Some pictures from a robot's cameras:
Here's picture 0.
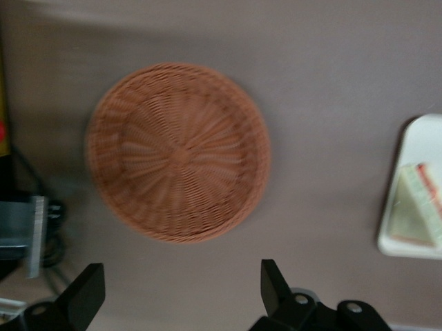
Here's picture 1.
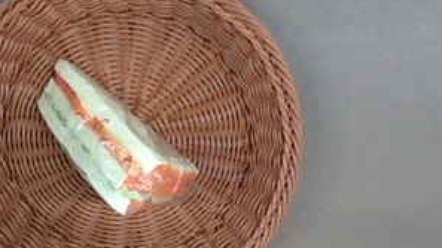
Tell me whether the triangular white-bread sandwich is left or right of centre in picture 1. Left.
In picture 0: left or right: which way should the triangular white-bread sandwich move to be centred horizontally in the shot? Left.
